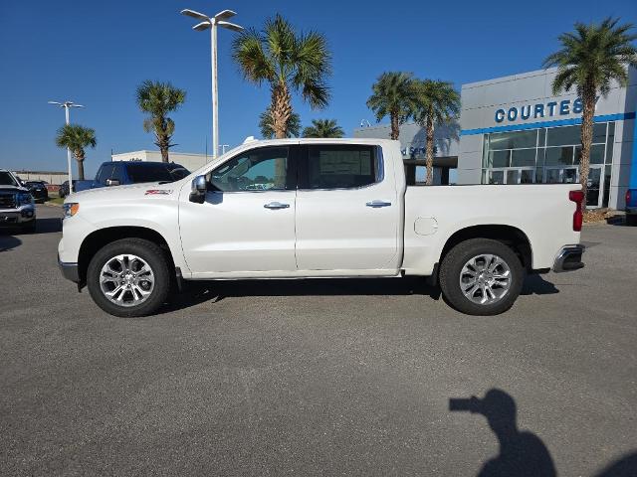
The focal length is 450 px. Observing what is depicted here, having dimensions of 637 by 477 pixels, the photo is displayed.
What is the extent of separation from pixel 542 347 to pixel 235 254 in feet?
10.5

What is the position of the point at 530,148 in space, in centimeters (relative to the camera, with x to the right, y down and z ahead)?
(1402, -594, 2983)

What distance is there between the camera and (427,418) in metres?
2.95

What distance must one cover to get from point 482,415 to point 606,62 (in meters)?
23.2

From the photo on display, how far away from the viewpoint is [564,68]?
21781 mm

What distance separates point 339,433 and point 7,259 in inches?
341

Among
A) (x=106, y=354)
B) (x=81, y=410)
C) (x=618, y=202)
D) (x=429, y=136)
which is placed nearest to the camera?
(x=81, y=410)

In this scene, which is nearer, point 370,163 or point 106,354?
point 106,354

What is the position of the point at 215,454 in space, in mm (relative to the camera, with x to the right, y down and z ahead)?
(-586, 1231, 2570)

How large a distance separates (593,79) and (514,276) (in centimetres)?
2048

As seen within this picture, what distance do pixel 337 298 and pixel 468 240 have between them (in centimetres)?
178

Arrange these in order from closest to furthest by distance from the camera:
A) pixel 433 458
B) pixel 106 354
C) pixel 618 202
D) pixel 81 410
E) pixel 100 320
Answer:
pixel 433 458, pixel 81 410, pixel 106 354, pixel 100 320, pixel 618 202

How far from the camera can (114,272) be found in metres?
5.00

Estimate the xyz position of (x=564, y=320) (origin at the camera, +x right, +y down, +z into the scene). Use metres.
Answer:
(2.71, 0.90, 4.97)

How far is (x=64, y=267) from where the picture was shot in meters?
5.00

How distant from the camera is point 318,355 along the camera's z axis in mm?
3984

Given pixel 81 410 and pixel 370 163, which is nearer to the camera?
pixel 81 410

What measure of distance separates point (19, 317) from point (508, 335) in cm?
530

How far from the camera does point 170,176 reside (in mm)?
11609

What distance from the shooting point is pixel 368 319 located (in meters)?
4.97

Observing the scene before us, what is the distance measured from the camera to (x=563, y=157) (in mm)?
27953

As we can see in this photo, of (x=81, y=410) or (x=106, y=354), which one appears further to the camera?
(x=106, y=354)

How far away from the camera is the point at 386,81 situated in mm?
30562
